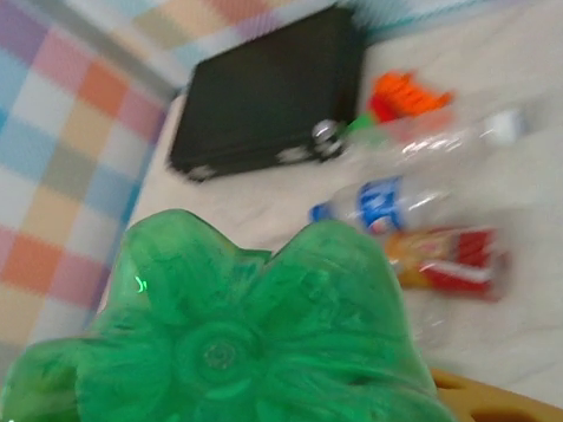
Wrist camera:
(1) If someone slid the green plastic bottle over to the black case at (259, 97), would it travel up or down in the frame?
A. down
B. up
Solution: B. up
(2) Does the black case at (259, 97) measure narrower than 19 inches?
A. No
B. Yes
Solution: B. Yes
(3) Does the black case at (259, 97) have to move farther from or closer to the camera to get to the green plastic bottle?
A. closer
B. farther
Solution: A. closer
